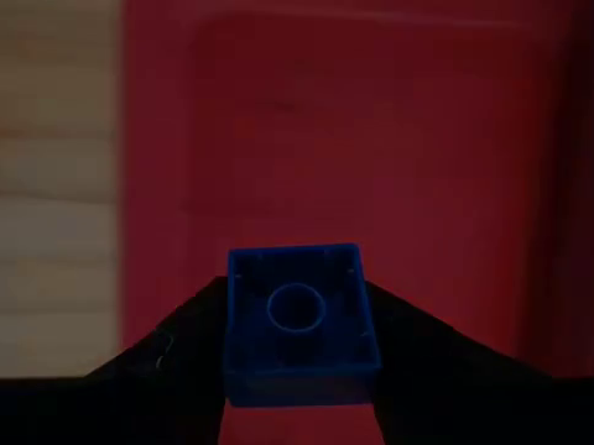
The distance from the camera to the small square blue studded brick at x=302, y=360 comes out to 8 cm.
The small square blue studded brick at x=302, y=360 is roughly 3 cm across.
